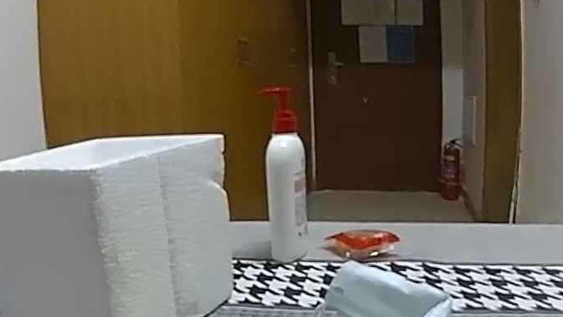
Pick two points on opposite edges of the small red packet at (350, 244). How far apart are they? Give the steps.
Actual span ~ 8.8 cm
Edge pixels: (325, 244), (396, 244)
Span in the image = 396 - 325 = 71 px
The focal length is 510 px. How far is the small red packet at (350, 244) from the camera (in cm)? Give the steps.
Distance = focal length * actual span / span in the image = 510 * 8.8 / 71 = 63.2 cm
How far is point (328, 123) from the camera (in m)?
4.06
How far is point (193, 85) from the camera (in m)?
1.69
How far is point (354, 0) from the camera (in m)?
3.72
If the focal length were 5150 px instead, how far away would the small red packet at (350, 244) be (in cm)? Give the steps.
Distance = focal length * actual span / span in the image = 5150 * 8.8 / 71 = 638.3 cm
